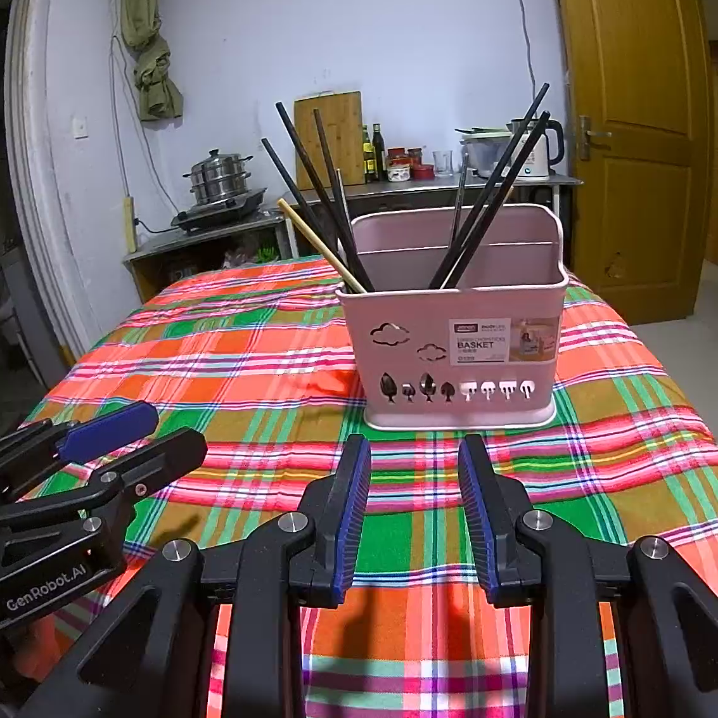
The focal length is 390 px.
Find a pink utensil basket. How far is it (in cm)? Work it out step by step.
Location: (468, 357)
Opposite edges: (347, 323), (561, 313)
Apparent span = sqrt((561 - 347)^2 + (323 - 313)^2) = 214 px
Real span ≈ 13.4 cm
Depth = focal length * real span / apparent span = 390 * 13.4 / 214 = 24.4 cm
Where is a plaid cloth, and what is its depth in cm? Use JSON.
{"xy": [243, 357], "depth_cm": 39.9}
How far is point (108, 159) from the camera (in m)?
1.053
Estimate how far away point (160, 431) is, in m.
0.300
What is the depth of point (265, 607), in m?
0.051
